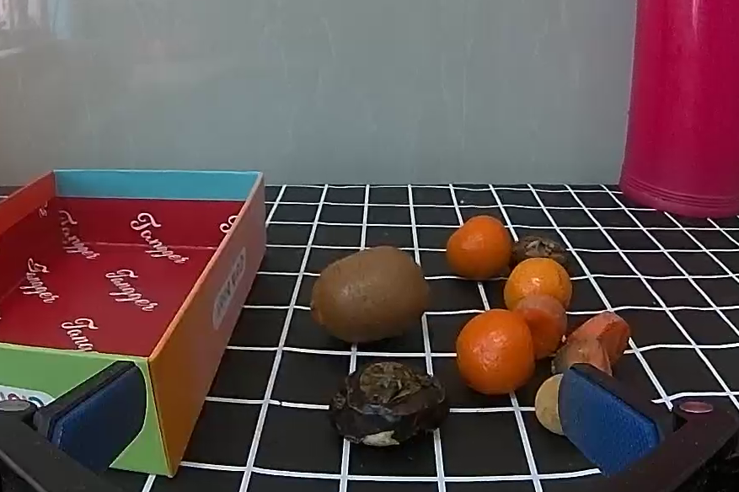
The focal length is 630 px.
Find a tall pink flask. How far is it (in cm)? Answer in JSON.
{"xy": [703, 55], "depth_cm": 49.1}
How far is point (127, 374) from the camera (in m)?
0.121
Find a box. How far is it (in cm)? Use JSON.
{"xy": [85, 272], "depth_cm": 41.3}
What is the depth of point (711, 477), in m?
0.077
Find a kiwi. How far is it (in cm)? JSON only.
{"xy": [371, 295], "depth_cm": 32.6}
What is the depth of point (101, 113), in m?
0.633
